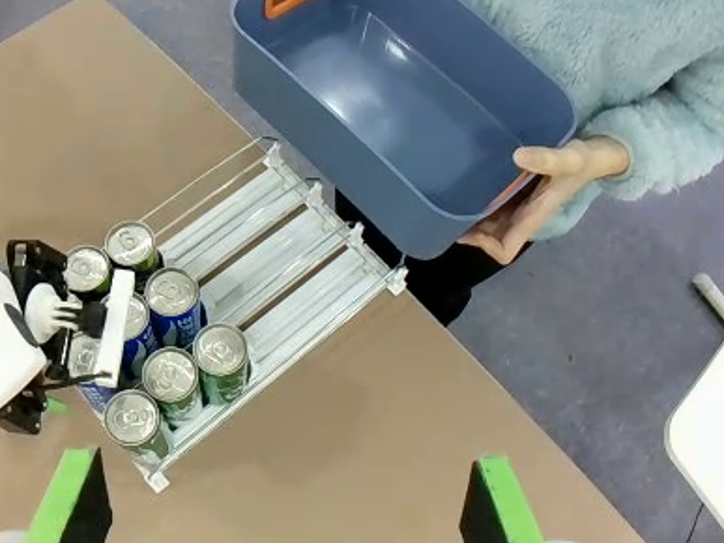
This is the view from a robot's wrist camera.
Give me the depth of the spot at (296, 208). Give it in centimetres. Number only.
83.8
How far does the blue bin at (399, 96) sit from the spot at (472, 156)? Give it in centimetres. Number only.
9.8
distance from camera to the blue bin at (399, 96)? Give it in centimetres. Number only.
67.9
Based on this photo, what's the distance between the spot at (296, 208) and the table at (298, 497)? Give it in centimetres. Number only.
35.2
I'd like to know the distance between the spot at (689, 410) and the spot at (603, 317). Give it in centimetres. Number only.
111.9
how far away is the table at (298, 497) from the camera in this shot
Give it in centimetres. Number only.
69.8
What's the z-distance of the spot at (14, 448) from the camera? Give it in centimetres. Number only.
66.1
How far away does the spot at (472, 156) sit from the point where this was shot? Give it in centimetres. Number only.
66.1
